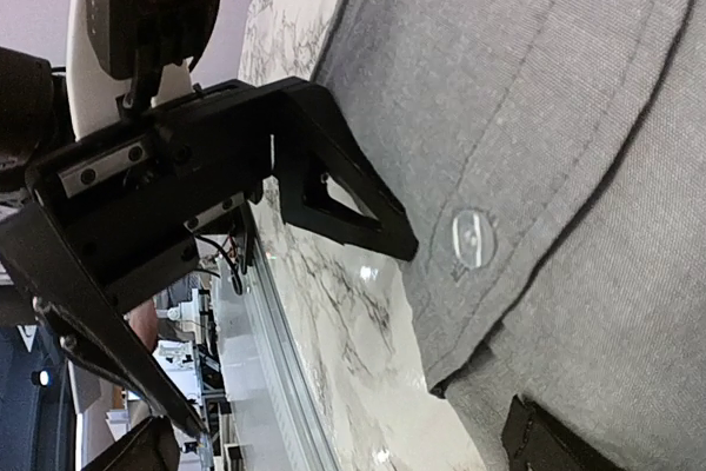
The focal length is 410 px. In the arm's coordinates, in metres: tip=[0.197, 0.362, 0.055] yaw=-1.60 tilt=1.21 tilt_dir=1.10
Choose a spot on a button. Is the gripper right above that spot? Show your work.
Button: at (474, 239)
Going straight down, the gripper lands at: (484, 401)
Gap right in the image ~ -0.004 m
Gap up in the image ~ 0.050 m
Image right, in the arm's axes = (cos(yaw), sin(yaw)) = (cos(-1.60), sin(-1.60)) = (-0.029, -1.000)
Image up, in the arm's axes = (-sin(yaw), cos(yaw)) = (1.000, -0.029)
Move = gap right * image right + gap up * image up = -0.004 * (-0.029, -1.000) + 0.050 * (1.000, -0.029) = (0.050, 0.003) m
New position = tip + move = (0.197, 0.362) + (0.050, 0.003) = (0.247, 0.365) m
Distance to move = sqrt(0.050**2 + 0.003**2) = 0.050 m
Lined up (within 0.02 m)? 0.050 >= 0.02, so no
